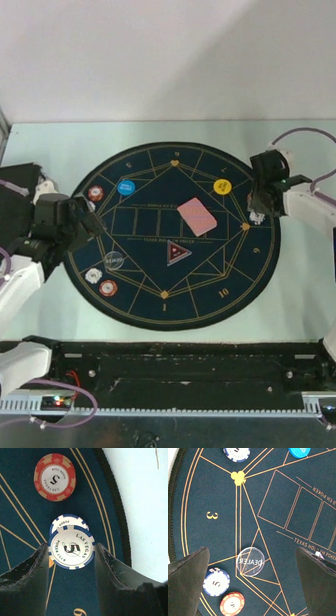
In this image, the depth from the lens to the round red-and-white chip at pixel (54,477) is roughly 16.6cm.
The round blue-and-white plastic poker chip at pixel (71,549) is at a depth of 14.6cm.
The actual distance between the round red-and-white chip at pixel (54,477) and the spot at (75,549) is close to 7.2cm.
